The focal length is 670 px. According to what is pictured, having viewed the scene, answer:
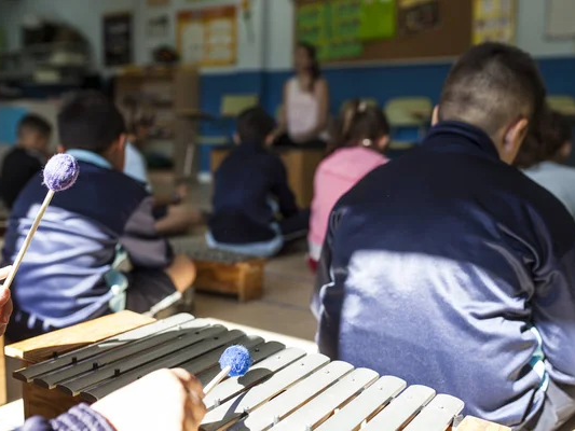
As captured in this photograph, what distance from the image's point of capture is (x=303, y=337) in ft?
9.02

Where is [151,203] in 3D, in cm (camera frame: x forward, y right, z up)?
(242, -49, 5)

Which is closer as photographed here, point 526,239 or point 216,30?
point 526,239

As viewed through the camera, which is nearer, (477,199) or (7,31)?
(477,199)

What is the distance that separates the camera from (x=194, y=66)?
10.0m

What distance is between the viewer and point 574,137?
21.1 feet

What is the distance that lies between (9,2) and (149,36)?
3.69m

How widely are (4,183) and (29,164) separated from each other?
0.97ft

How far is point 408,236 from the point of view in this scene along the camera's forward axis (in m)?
1.57

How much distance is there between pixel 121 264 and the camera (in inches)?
94.9

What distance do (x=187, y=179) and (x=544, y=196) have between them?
27.7ft

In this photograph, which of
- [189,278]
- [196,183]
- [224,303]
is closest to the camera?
[189,278]

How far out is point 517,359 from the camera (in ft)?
5.02

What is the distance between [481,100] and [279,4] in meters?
7.67

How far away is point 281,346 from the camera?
164cm

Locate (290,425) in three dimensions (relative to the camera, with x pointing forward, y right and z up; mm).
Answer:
(1230, 6, -387)

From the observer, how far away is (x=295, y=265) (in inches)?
164

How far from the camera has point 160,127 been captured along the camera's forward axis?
10.2 meters

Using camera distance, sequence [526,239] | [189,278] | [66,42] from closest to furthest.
[526,239] → [189,278] → [66,42]

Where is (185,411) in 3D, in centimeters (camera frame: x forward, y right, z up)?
(102, -16, -30)

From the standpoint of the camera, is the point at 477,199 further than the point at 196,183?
No

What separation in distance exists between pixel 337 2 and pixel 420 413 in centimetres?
765

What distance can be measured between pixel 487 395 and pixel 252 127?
282 centimetres
